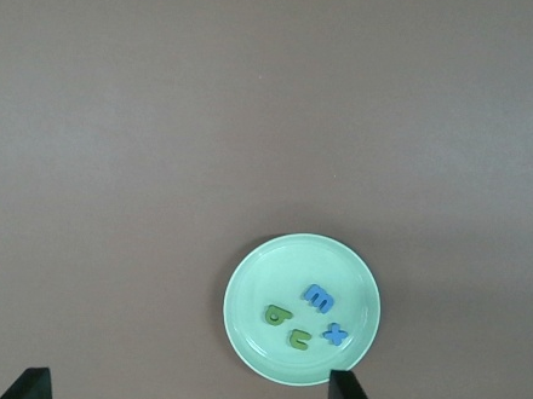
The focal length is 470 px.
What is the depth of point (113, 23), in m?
0.597
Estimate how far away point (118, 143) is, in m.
0.610
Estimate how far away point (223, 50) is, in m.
0.599
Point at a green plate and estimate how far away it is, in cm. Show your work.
Pixel: (263, 282)
Edges: (231, 345), (371, 273)
Size in the image = sqrt((371 - 231)^2 + (345 - 273)^2) = 157 px
Physical size: about 20.1 cm
Depth = focal length * physical size / size in the image = 470 * 20.1 / 157 = 60.2 cm
